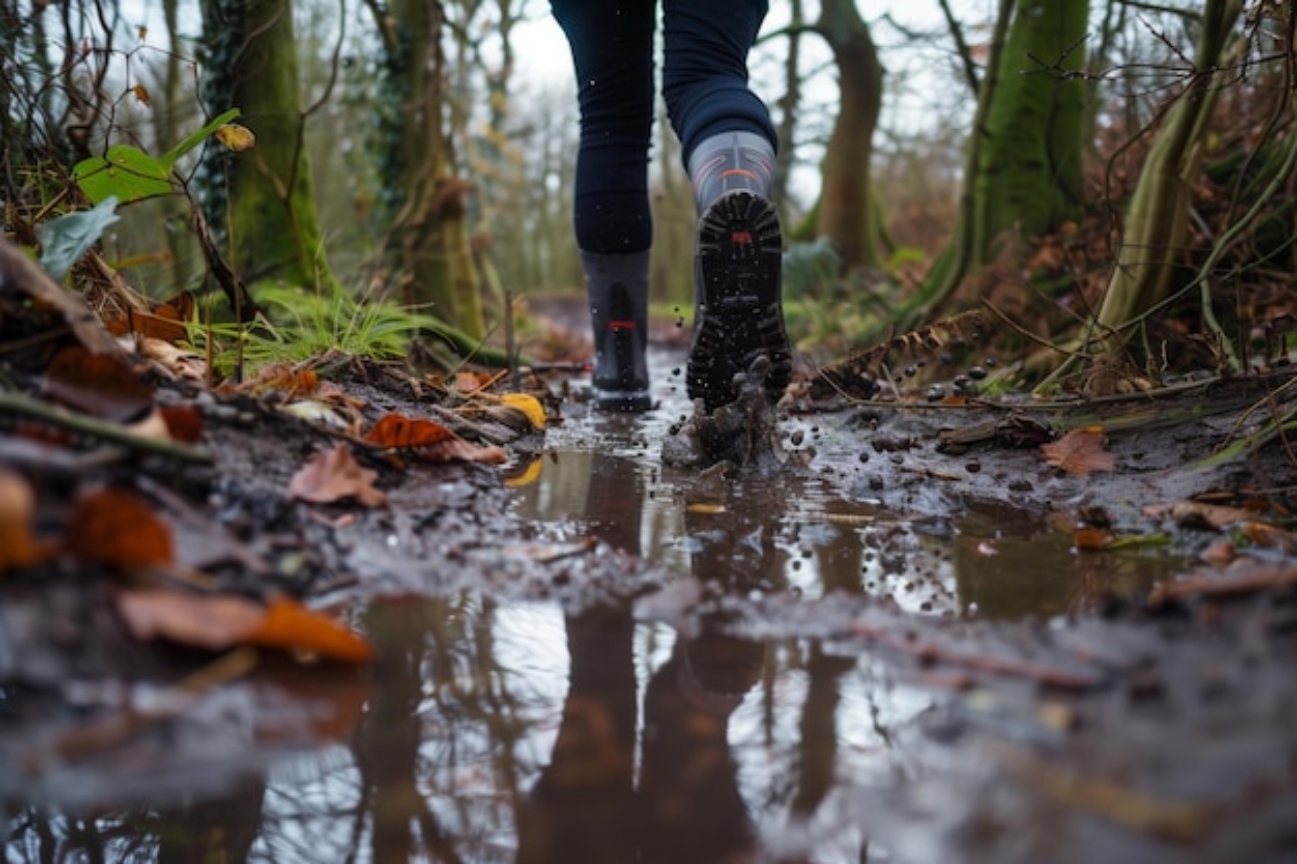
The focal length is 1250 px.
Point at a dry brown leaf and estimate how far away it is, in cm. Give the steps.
Position in the image: (239, 624)
Opposite edges: (119, 608), (371, 647)
Apparent size = sqrt((371 - 119)**2 + (647 - 608)**2) = 255 px
True size ~ 14.4 cm
Distance = focal length * true size / apparent size = 1250 * 14.4 / 255 = 70.6 cm
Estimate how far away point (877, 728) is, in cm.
71.5
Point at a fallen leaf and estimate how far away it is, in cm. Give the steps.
Position in the image: (189, 618)
Opposite edges: (119, 610), (260, 624)
Apparent size = sqrt((260 - 119)**2 + (624 - 610)**2) = 142 px
True size ~ 7.9 cm
Distance = focal length * true size / apparent size = 1250 * 7.9 / 142 = 69.5 cm
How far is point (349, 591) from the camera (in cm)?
84.4
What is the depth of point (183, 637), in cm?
68.5
